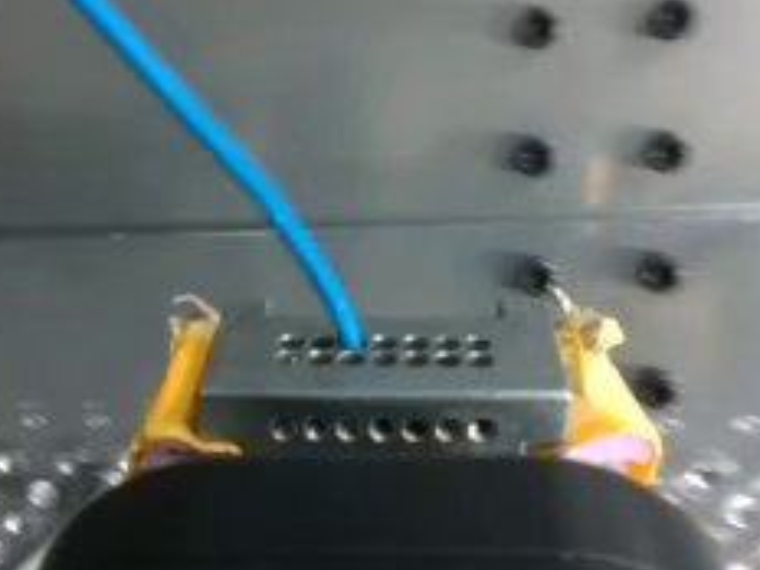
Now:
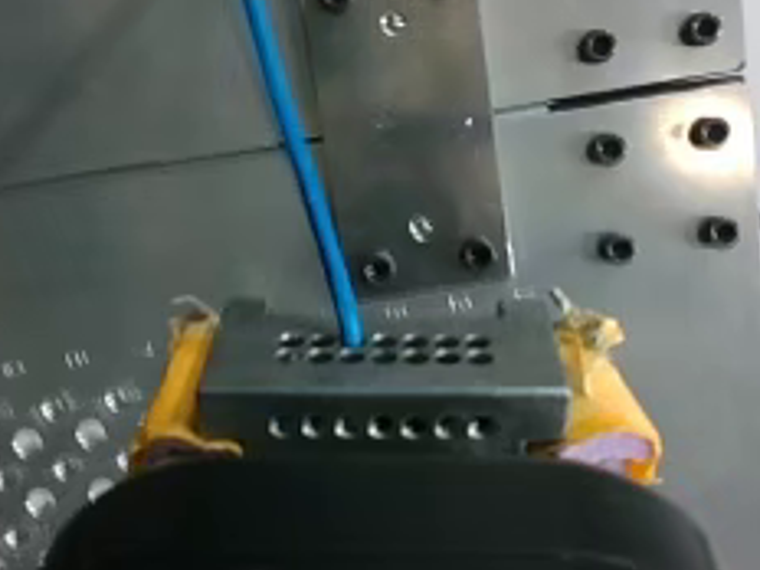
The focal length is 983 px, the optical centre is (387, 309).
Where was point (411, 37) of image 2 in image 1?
out of view
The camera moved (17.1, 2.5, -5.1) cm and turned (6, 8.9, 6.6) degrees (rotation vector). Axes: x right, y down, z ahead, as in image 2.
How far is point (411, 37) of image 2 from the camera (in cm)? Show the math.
Match in image 1: out of view, so can't triangulate
Depth ≈ 30.3 cm
